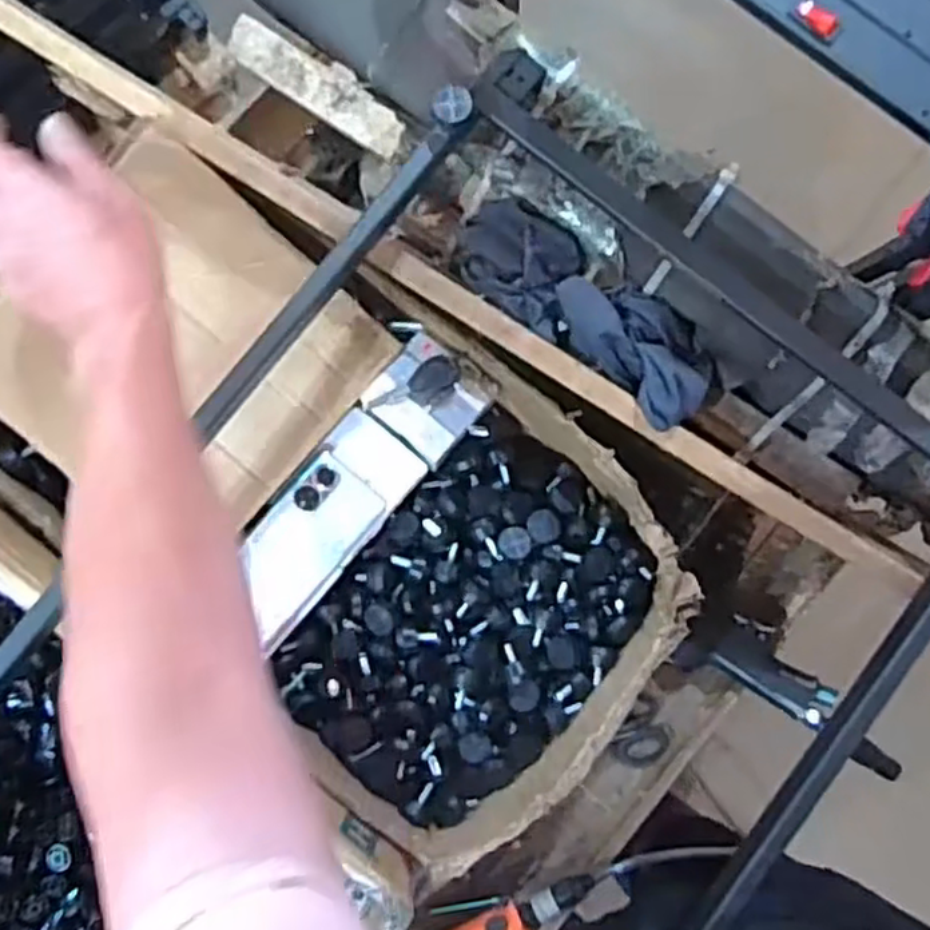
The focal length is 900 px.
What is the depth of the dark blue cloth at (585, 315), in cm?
68.3
